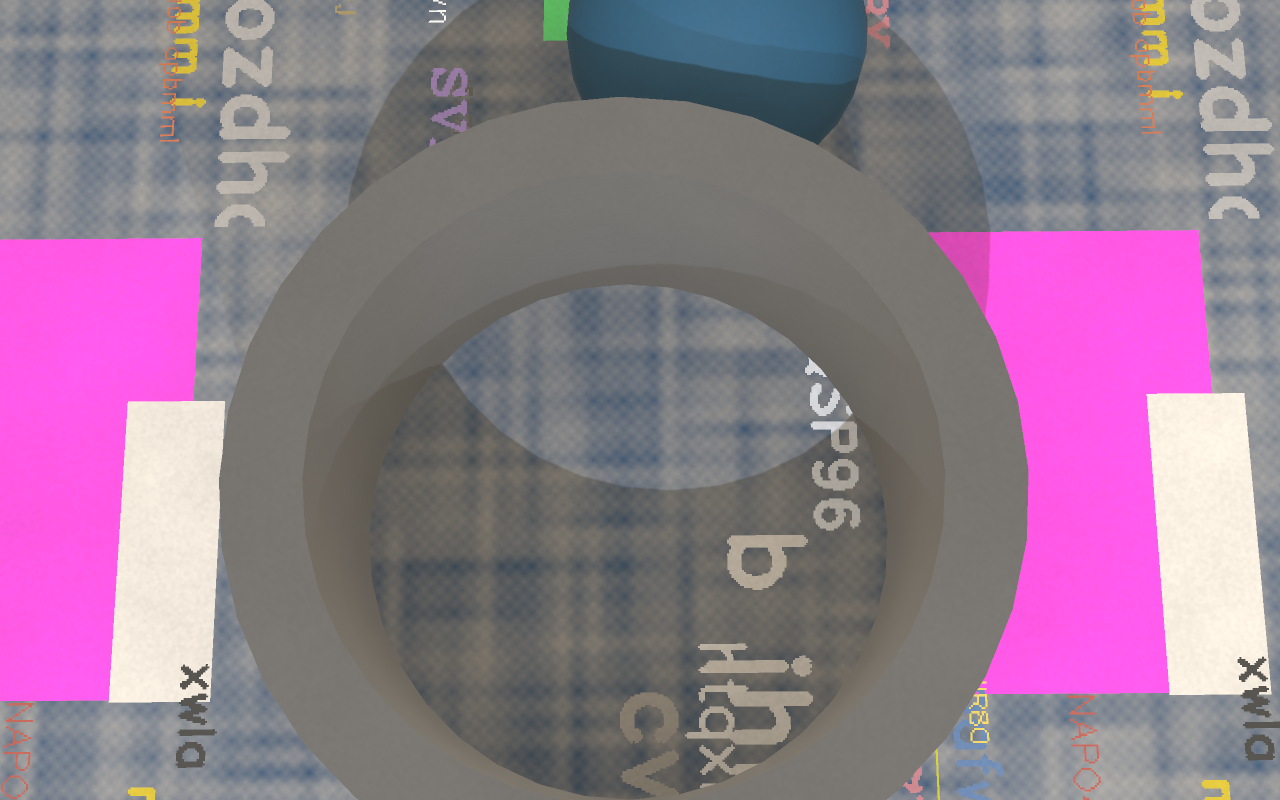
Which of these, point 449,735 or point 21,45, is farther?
point 21,45

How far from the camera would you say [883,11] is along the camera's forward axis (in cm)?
26.0

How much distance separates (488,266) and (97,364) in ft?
0.218

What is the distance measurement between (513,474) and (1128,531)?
0.091m

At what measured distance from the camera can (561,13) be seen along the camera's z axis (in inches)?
10.23

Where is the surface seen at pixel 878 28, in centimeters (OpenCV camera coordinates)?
(3.8, -5.8, 25.9)

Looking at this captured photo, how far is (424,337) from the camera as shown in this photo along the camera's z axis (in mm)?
230

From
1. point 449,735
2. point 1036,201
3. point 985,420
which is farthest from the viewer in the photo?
point 1036,201

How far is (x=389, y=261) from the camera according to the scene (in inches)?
7.90

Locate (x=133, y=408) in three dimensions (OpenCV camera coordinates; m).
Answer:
(-0.076, 0.001, 0.246)

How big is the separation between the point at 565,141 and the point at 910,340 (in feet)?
0.161

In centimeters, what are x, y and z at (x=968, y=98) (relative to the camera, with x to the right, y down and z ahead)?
(5.1, -4.7, 25.6)

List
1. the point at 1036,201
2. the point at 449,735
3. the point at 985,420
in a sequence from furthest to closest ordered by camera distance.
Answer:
the point at 1036,201, the point at 449,735, the point at 985,420

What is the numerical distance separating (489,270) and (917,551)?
0.069m

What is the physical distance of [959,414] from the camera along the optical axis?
0.643ft

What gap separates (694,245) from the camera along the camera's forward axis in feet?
0.746

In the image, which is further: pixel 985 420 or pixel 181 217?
pixel 181 217

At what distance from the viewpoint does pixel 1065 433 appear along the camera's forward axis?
24.4 centimetres

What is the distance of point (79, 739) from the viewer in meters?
0.235

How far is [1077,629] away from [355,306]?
0.114 metres

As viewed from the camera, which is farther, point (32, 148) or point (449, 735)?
point (32, 148)

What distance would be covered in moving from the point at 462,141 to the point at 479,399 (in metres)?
0.053

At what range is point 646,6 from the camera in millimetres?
217
